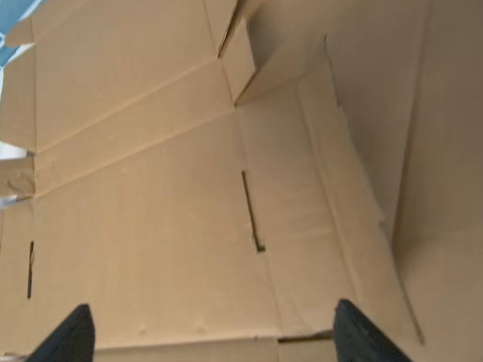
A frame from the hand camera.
distance, fingertips to the cardboard at x=265, y=132 (cm):
15.8
